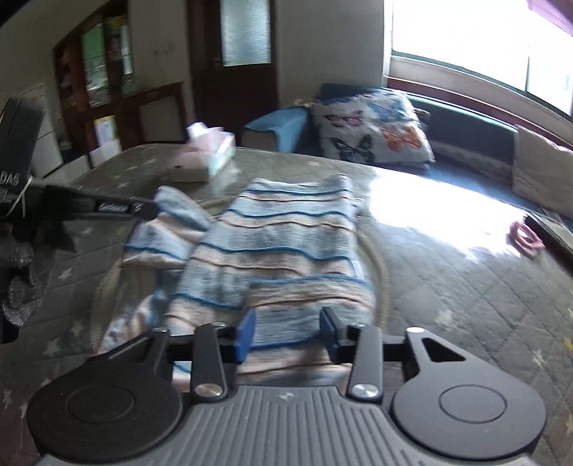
The surface at (273, 132) and the surface at (246, 96) differ in depth, and the closer of them is the surface at (273, 132).
Going straight from the surface at (300, 225) to the surface at (465, 222) covers 27.0 cm.
Relative to the camera, the surface at (114, 339) sits at a depth of 19.0 cm.
Of the surface at (465, 222) and the surface at (490, 171), the one in front from the camera's view is the surface at (465, 222).
